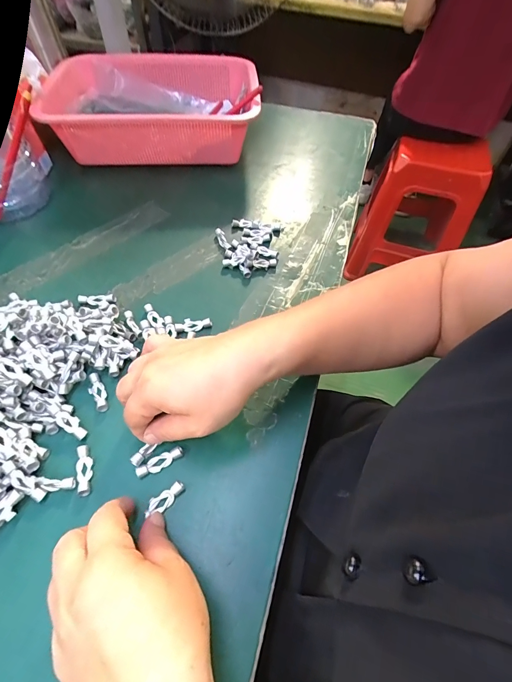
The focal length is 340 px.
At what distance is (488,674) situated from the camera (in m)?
0.109

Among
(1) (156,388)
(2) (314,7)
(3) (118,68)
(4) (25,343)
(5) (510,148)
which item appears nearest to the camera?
(1) (156,388)

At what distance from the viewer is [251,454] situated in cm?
28.2

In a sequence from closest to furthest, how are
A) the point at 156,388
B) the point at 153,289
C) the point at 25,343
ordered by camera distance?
the point at 156,388, the point at 25,343, the point at 153,289

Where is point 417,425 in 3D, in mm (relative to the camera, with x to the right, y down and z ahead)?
(91, 48, 192)

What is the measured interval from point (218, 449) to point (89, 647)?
141 millimetres

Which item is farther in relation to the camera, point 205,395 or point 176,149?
point 176,149

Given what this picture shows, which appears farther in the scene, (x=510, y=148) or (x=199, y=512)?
(x=510, y=148)

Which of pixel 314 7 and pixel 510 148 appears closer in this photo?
pixel 314 7

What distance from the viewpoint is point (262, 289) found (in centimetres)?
38.6

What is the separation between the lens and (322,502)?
0.275 m

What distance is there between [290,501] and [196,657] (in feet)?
0.385

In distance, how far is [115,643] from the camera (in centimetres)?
16.2

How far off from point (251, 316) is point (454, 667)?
295 mm

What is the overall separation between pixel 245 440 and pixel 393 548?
151mm

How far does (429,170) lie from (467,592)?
119.7 centimetres

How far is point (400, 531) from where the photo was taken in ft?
0.521

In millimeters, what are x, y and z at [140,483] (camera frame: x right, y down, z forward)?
(-90, 111, 265)

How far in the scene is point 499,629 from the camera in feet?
0.380

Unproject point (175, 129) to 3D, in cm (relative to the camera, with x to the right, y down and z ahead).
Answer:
(-10.7, -28.0, 45.2)

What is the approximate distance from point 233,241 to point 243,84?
12.16 inches

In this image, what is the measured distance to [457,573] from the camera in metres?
0.133

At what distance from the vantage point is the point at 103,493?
26.1 cm
